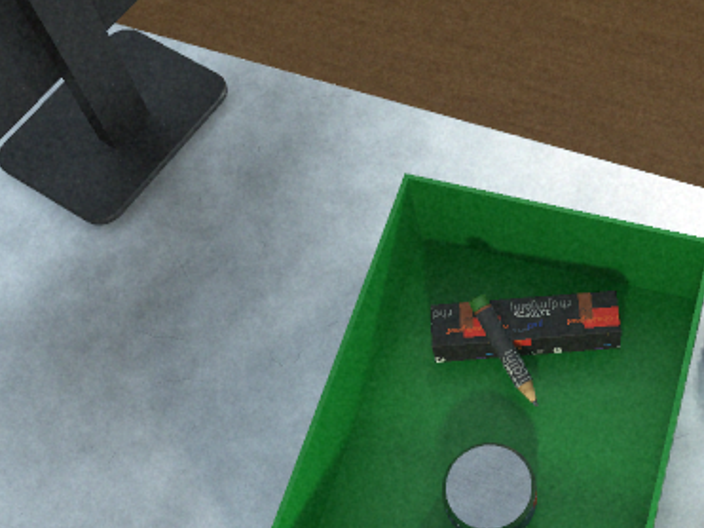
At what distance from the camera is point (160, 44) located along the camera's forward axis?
4.741ft

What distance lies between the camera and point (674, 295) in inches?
47.37

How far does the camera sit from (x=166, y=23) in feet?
8.778

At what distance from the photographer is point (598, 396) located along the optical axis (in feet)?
3.832

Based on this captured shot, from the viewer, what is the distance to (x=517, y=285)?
123.7 centimetres

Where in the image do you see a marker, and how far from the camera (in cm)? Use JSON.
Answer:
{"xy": [503, 346], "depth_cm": 116.0}

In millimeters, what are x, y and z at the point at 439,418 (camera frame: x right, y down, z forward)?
(84, 147, 1185)

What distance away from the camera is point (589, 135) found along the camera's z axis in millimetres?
2381

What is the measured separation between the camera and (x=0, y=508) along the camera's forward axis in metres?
1.220

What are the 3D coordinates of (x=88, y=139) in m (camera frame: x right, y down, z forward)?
(-0.284, -0.137, 1.396)

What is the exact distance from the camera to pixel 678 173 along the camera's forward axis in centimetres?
230.9
